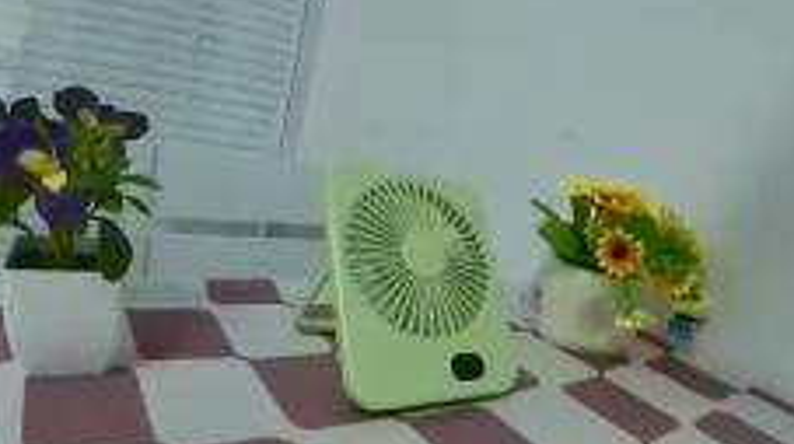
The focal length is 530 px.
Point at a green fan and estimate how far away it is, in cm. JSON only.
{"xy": [414, 288], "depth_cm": 34.2}
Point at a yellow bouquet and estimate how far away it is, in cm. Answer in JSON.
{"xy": [617, 256], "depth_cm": 39.0}
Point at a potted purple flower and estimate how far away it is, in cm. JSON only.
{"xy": [47, 222], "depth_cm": 22.4}
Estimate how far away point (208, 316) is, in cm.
38.8
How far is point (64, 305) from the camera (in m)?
0.25
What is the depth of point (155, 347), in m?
0.33
